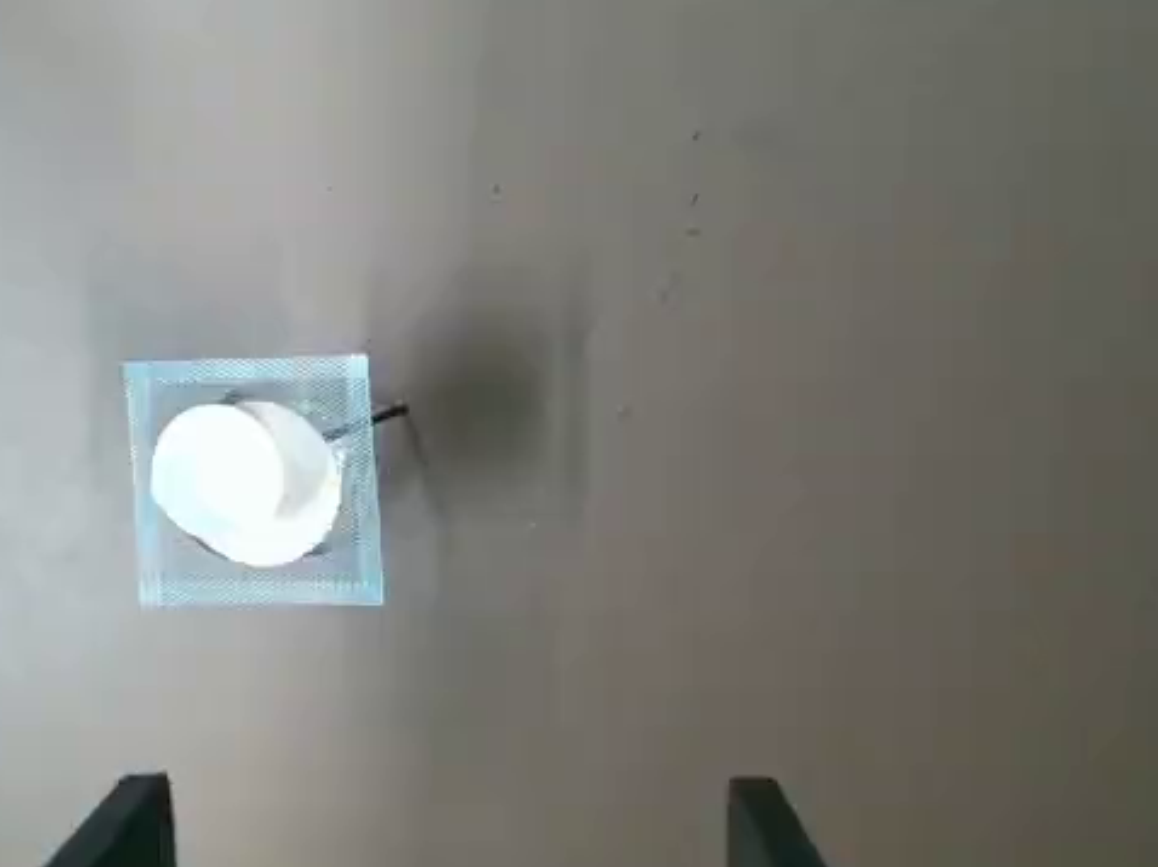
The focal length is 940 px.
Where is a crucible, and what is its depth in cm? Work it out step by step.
Location: (248, 483)
Opposite edges: (151, 484), (340, 484)
Span in the image = 340 - 151 = 189 px
True span ≈ 9.1 cm
Distance = focal length * true span / span in the image = 940 * 9.1 / 189 = 45.3 cm
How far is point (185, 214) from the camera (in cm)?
58.6
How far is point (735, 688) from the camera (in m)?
0.599
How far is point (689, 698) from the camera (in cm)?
60.2
